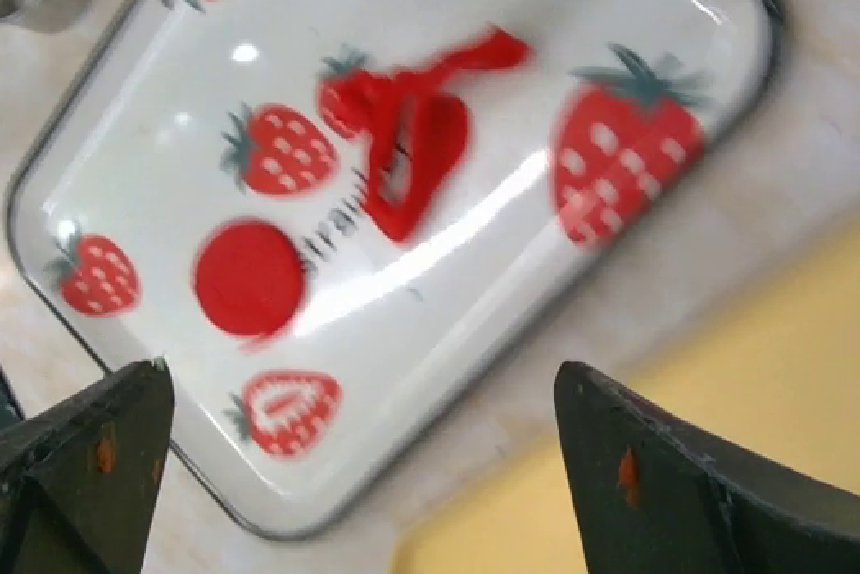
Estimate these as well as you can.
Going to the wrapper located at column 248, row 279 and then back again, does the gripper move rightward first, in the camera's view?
No
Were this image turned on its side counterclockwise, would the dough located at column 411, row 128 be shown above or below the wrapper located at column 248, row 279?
Above
